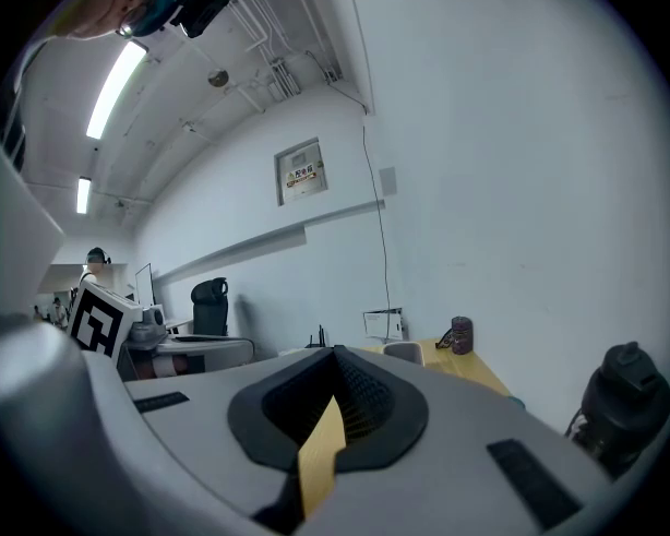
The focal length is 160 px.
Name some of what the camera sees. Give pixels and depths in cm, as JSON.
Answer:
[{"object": "box", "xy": [403, 352], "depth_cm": 36.4}, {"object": "cylinder", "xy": [461, 334], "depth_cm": 36.3}]

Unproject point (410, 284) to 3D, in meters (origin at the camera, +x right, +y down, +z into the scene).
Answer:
(0.511, 0.111, 1.053)

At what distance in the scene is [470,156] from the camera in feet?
0.769

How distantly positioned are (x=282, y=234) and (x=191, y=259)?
1400 mm

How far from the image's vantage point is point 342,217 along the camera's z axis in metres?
1.240

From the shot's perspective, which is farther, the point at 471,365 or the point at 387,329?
the point at 387,329

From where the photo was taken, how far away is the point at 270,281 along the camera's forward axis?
4.982ft

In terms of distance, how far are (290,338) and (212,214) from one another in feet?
5.400

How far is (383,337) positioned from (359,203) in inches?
39.29

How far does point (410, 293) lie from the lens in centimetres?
106.0

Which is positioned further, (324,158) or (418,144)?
(324,158)

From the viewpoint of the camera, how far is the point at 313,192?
129.0cm

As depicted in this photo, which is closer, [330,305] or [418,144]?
[418,144]

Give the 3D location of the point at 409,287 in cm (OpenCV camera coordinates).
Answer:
(50.9, 13.5, 106.4)

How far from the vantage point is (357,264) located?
1.227 meters

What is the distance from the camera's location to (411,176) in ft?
2.130

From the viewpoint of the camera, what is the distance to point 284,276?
1471 mm

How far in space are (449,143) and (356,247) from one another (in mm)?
948
